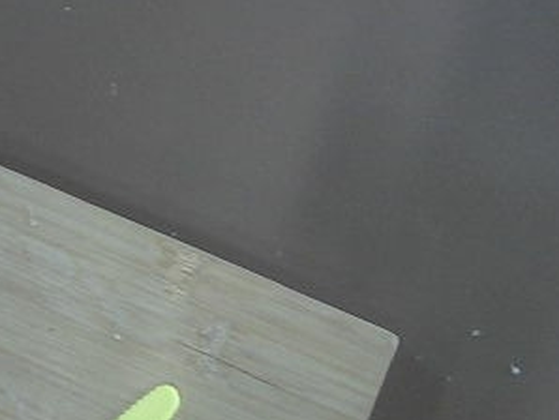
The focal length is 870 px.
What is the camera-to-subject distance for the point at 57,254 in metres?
0.337

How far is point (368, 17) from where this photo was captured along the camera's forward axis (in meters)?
0.346

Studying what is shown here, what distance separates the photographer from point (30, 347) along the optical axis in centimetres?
33.3

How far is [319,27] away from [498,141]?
85mm

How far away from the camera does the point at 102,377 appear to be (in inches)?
12.89

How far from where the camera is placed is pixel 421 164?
33.7cm

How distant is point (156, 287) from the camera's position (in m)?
0.330

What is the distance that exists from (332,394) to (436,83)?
0.416ft

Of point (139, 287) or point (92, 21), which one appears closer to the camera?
point (139, 287)

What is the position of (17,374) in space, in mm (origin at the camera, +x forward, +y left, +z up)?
(332, 99, -62)

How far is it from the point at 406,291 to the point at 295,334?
0.047 metres

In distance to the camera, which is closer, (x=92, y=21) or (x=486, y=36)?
(x=486, y=36)

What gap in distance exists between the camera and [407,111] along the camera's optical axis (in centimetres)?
34.0

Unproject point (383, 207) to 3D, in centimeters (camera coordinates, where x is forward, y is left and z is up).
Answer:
(33.8, -4.1, 0.1)

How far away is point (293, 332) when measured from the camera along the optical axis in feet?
1.058

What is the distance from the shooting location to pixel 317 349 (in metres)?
0.321

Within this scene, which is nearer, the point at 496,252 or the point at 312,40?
the point at 496,252

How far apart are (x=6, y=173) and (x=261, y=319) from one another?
0.117 m

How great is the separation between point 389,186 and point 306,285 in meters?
0.051

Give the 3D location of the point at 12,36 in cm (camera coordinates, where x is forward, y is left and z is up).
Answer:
(37.2, 11.3, 7.3)

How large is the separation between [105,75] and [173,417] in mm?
143
